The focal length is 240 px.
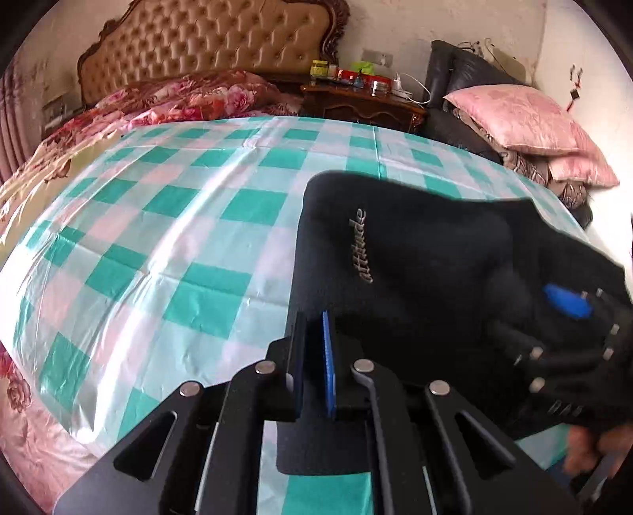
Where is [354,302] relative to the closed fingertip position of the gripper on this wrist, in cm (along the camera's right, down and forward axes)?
(2.2, -1.2, 0.3)

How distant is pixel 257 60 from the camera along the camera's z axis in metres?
0.99

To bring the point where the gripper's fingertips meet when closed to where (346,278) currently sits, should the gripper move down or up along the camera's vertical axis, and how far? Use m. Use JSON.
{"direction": "up", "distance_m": 0.024}

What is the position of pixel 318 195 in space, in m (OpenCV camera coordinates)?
(0.002, -0.052, 0.188)

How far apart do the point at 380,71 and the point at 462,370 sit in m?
1.51

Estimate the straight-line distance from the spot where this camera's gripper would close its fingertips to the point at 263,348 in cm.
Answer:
4.1

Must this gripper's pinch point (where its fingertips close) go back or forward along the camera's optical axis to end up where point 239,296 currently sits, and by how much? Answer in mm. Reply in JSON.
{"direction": "forward", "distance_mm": 39}

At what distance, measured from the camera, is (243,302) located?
167 millimetres

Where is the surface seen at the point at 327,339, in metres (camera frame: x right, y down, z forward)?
(0.005, 0.030, 0.091)

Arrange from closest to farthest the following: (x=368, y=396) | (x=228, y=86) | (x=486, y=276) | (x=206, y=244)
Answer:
(x=368, y=396) < (x=486, y=276) < (x=206, y=244) < (x=228, y=86)

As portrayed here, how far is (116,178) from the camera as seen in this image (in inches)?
10.70

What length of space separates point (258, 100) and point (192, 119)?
0.38 metres

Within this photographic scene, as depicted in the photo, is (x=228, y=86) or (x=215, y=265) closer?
(x=215, y=265)

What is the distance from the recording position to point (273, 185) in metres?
0.27

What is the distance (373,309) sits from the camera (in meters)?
0.13

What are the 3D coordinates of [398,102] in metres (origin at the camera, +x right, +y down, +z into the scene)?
(0.371, -0.703, 0.876)

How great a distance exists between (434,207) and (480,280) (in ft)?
0.23

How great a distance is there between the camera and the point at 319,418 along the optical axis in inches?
3.65

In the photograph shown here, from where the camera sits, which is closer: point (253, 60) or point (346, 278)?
point (346, 278)

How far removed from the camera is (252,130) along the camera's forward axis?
0.41 metres

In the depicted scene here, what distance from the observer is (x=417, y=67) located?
0.99 meters

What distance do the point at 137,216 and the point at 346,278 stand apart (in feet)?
0.79

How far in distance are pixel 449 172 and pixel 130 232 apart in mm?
468

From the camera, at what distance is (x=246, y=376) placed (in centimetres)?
6.8

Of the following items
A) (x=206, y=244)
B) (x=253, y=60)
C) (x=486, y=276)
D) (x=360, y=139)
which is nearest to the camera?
(x=486, y=276)

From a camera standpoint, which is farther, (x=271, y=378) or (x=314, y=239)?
(x=314, y=239)

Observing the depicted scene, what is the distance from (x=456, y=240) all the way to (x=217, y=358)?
0.19m
